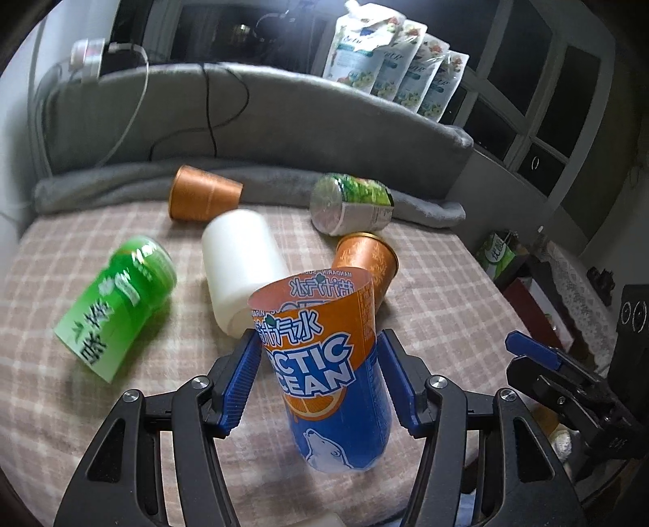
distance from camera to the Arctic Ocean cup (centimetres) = 9
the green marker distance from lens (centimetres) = green marker not found
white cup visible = yes
